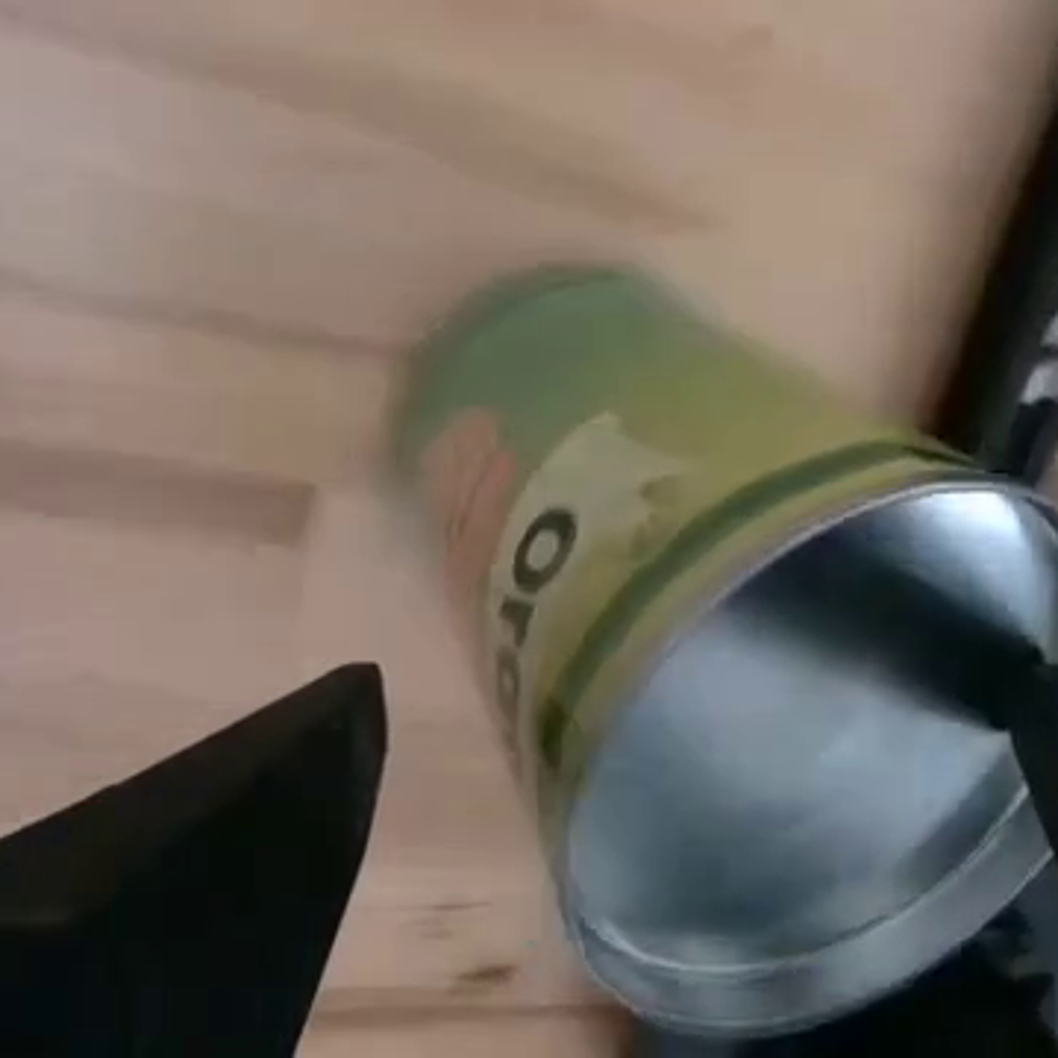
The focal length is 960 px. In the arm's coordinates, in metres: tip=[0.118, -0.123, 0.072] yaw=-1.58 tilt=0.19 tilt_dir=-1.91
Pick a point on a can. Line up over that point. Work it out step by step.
Can: pixel (733, 553)
Spot straight below the gripper: (716, 698)
Gap right in the picture ≈ 0.000 m
Gap up in the picture ≈ 0.021 m
Picture right, in the arm's axes = (cos(yaw), sin(yaw)) = (cos(-1.58), sin(-1.58)) = (-0.009, -1.000)
Picture up, in the arm's axes = (-sin(yaw), cos(yaw)) = (1.000, -0.009)
Move = gap right * picture right + gap up * picture up = 0.000 * (-0.009, -1.000) + 0.021 * (1.000, -0.009) = (0.021, 0.000) m
New position = tip + move = (0.118, -0.123) + (0.021, 0.000) = (0.139, -0.123) m
Distance to move = sqrt(0.021^2 + 0.000^2) = 0.021 m
Lined up before the move (within 0.02 m)? 0.021 >= 0.02, so no
